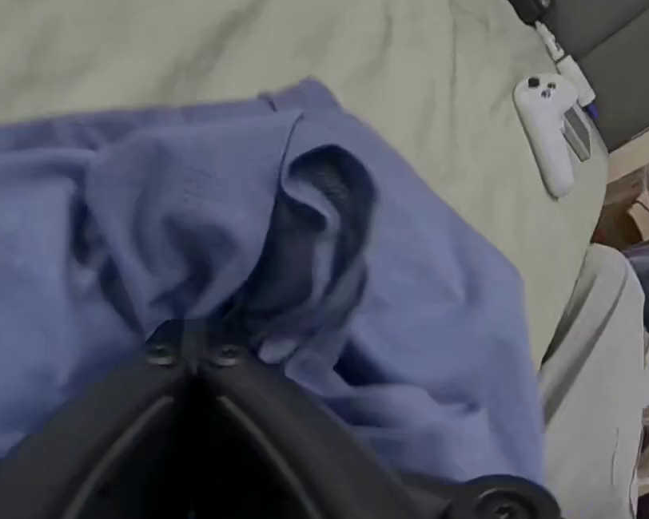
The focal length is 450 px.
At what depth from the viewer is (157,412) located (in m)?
0.080

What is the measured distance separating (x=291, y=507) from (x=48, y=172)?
10.9 cm

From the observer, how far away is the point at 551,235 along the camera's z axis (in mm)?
378

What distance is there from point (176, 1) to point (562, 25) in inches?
25.51

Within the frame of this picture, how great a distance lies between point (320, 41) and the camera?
242 mm

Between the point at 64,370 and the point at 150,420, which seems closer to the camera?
the point at 150,420

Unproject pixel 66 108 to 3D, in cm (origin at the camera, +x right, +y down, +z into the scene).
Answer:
(-8.8, -5.0, 13.1)

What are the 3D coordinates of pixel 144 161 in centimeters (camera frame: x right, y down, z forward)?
(-4.8, -2.5, 11.2)

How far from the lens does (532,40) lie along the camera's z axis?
556 mm

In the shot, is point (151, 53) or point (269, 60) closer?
point (151, 53)

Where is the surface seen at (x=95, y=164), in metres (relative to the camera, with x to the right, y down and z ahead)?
(-0.065, -0.025, 0.115)

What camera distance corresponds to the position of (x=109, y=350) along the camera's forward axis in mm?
112

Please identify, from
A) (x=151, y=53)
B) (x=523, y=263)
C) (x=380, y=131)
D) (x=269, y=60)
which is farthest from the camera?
(x=523, y=263)

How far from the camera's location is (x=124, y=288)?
11.6cm

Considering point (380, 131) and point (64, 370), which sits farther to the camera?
point (380, 131)

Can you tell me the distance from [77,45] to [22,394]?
127 millimetres

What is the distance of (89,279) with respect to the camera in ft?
0.376

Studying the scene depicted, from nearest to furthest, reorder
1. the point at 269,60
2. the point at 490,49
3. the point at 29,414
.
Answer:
1. the point at 29,414
2. the point at 269,60
3. the point at 490,49

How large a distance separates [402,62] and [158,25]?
184 millimetres

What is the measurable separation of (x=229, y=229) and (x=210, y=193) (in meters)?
0.011

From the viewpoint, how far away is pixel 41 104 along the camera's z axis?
0.125 meters

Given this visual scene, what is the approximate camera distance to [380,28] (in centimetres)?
29.1

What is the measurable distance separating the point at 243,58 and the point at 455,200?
0.161 m
